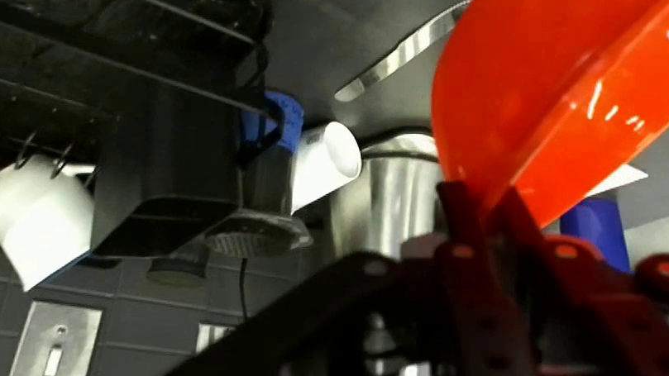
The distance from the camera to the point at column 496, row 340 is 91 mm.
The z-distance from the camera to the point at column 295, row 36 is 434 mm.
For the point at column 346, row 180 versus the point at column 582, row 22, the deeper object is the point at column 346, row 180.
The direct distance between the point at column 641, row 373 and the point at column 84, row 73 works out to 434 mm.
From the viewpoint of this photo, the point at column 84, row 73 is 442 mm away.
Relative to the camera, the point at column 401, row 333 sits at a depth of 121 mm.
